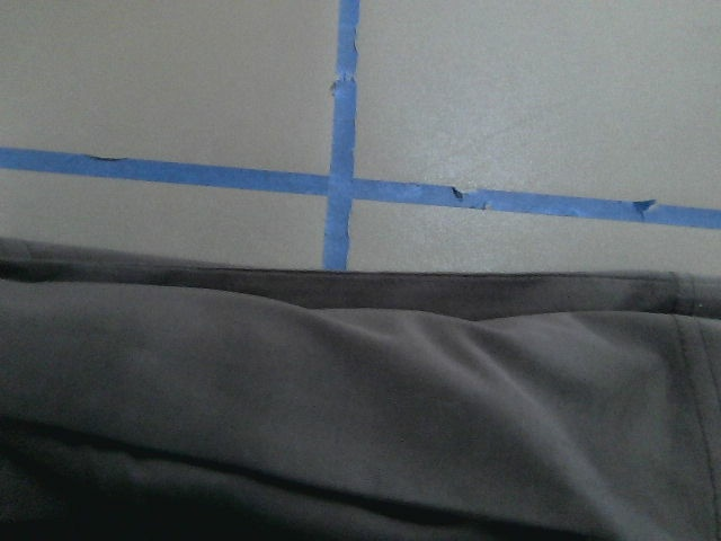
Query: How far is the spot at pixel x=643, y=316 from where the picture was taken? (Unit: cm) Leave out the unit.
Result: 20.0
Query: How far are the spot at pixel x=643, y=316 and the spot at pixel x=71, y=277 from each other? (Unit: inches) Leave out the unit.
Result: 8.4
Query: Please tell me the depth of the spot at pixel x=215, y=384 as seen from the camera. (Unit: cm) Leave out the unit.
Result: 17.2
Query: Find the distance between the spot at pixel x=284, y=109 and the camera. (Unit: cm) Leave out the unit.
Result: 22.9
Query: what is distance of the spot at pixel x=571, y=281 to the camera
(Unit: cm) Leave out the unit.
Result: 20.5
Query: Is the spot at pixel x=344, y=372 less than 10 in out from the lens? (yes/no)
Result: Yes.
